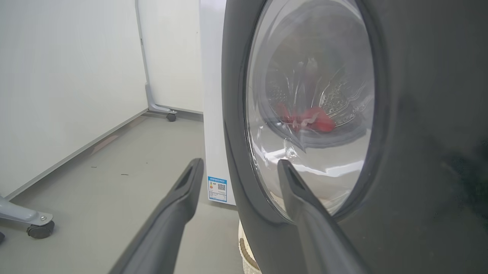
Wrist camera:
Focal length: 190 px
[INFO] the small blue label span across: 0.065 meters
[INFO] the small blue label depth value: 0.581 meters
